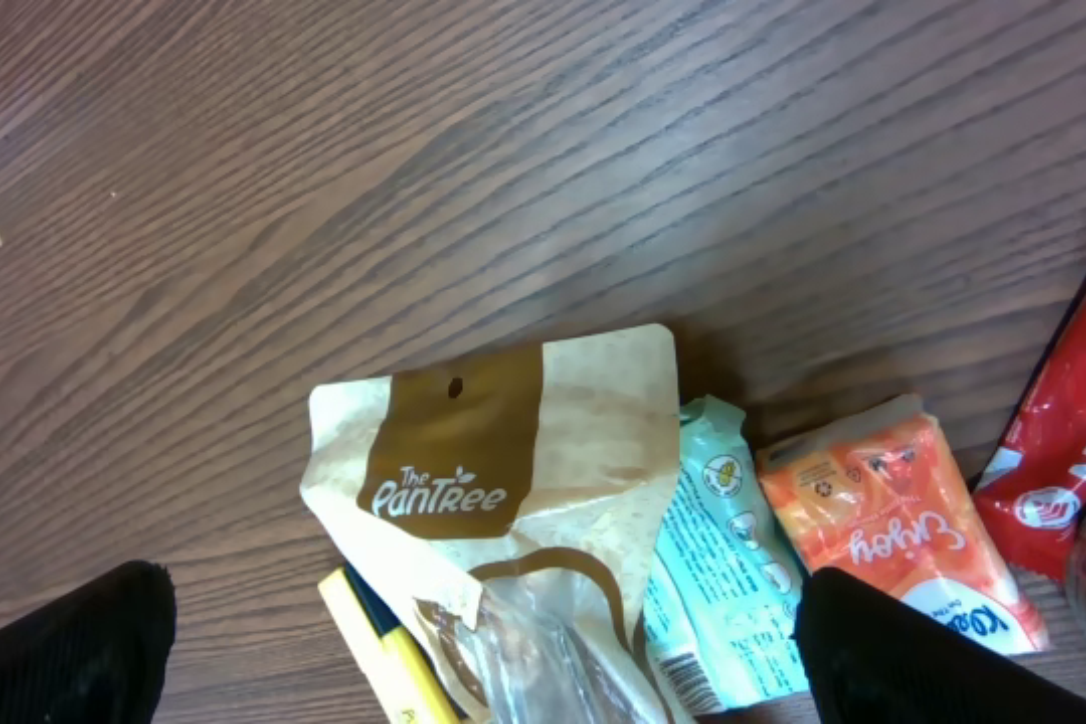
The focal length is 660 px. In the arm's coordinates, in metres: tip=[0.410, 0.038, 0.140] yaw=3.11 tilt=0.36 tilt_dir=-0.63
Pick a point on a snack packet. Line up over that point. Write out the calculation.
Snack packet: pixel (491, 475)
Where the gripper would land: (598, 401)
Error right in the picture ≈ -0.030 m
Error up in the picture ≈ -0.025 m
Picture right, in the arm's axes = (cos(yaw), sin(yaw)) = (cos(3.11), sin(3.11)) = (-1.000, 0.032)
Picture up, in the arm's axes = (-sin(yaw), cos(yaw)) = (-0.032, -1.000)
Move = error right × picture right + error up × picture up = -0.030 × (-1.000, 0.032) + (-0.025) × (-0.032, -1.000) = (0.031, 0.024) m
New position = tip + move = (0.410, 0.038) + (0.031, 0.024) = (0.441, 0.062) m
Distance to move = √(0.031² + 0.024²) = 0.039 m
Lined up to begin with (within 0.02 m)? 0.039 ≥ 0.02, so no
